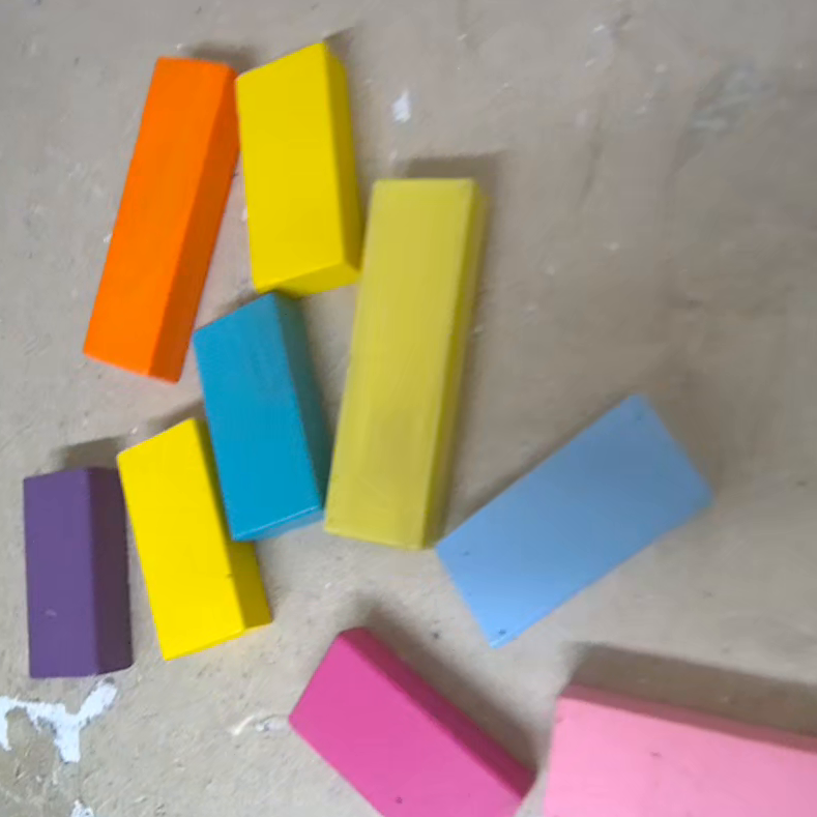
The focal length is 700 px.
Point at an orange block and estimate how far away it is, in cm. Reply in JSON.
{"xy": [155, 259], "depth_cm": 21.2}
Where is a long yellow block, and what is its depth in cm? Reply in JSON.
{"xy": [425, 225], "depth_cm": 18.1}
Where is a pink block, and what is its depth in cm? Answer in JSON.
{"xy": [432, 772], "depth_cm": 17.2}
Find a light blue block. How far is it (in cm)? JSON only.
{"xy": [618, 488], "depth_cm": 16.0}
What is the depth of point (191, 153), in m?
0.208
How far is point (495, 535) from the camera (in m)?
0.171
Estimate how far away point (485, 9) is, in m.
0.193
